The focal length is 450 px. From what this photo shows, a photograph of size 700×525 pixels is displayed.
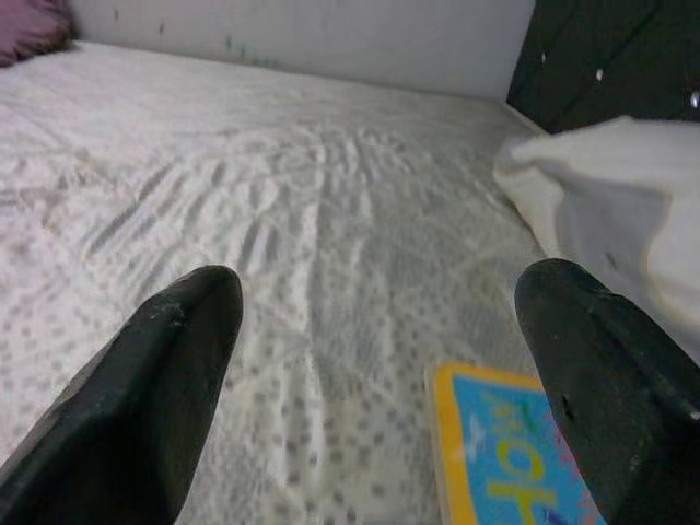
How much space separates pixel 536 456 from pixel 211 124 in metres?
0.72

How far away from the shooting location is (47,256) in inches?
16.07

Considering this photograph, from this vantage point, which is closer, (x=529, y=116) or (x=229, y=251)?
(x=229, y=251)

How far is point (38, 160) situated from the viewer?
1.892 ft

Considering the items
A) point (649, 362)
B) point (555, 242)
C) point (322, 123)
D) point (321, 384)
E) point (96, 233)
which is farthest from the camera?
point (322, 123)

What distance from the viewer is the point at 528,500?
0.27m

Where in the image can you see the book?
(504,447)

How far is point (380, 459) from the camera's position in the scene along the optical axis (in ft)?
0.93

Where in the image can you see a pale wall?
(307, 38)

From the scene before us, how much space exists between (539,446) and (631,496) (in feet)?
0.89

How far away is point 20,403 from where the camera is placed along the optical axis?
280mm

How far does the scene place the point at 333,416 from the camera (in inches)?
12.00

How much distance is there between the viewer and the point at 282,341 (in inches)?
14.11

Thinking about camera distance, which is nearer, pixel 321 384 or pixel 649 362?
pixel 649 362

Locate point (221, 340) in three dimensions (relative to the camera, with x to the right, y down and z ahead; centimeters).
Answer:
(-2.7, 1.6, 9.2)

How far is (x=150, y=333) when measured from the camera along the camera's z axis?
0.07 meters

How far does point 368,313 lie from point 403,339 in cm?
4.2

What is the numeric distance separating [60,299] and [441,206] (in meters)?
0.47

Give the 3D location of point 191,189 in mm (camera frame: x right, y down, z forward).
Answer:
(-203, -91, 564)
